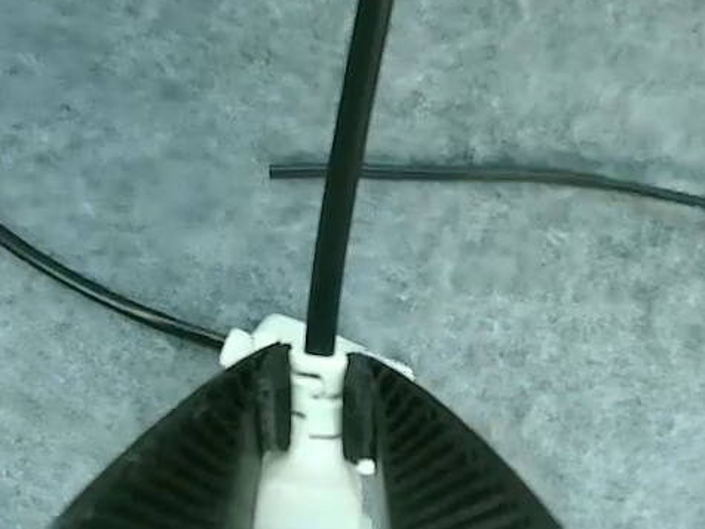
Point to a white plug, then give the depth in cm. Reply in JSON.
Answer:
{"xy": [303, 473], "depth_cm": 12.2}

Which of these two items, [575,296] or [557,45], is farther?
[575,296]

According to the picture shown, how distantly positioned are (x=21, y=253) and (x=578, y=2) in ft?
0.559

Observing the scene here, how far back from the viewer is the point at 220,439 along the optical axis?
0.332 feet

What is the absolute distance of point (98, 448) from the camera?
22.3 cm

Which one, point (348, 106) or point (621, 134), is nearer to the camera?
point (348, 106)

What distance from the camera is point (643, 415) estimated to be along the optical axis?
20.3cm

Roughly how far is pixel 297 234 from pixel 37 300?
0.084m

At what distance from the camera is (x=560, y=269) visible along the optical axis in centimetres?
19.1

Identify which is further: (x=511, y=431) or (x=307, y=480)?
(x=511, y=431)

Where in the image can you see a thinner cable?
(508,176)

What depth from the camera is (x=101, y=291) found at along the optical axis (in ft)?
0.668

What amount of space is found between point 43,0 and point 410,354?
142 mm

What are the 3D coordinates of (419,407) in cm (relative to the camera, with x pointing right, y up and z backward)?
(1.1, -2.4, -11.1)

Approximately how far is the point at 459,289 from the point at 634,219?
5.2 cm

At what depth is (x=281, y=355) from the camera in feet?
0.411

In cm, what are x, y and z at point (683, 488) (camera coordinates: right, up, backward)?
(10.3, -6.9, -21.0)

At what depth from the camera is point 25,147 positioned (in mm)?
192

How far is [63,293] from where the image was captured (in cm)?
20.6
